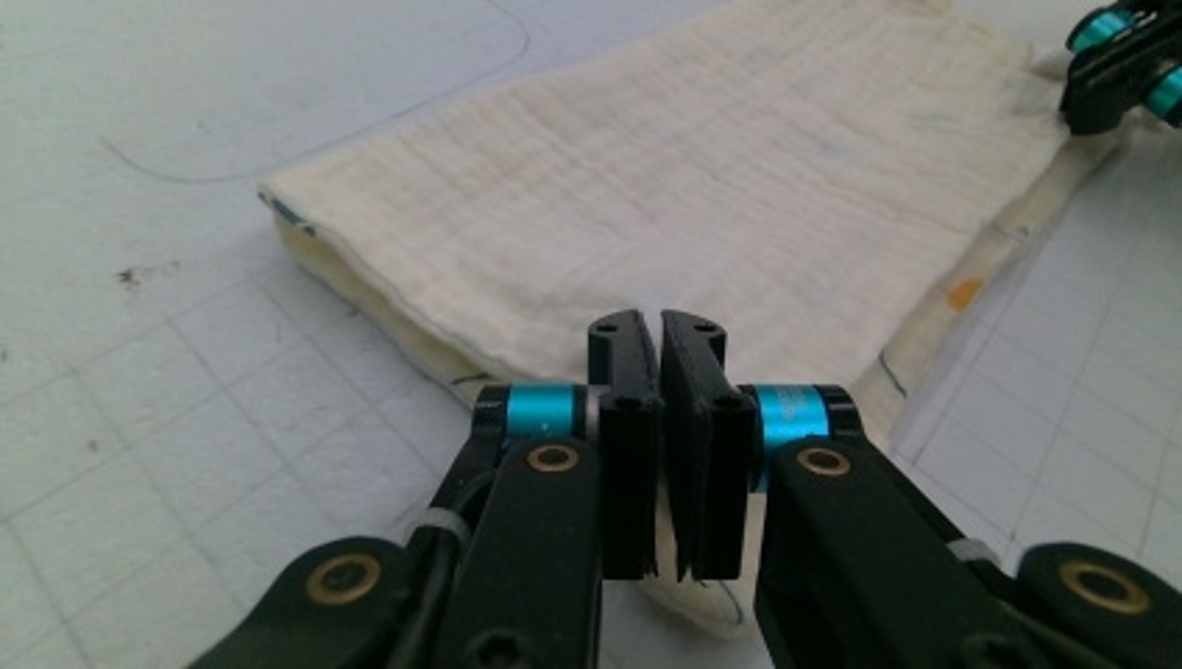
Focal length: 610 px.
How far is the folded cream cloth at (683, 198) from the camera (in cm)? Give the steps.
Actual size ≈ 22.6 cm
Edge pixels: (322, 159), (1034, 236)
Size in pixels = √((1034 − 322)² + (236 − 159)²) = 716 px
Distance = focal length × actual size / size in pixels = 610 × 22.6 / 716 = 19.3 cm
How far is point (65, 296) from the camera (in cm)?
13.6
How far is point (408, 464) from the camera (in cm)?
12.5
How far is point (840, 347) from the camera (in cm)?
15.4
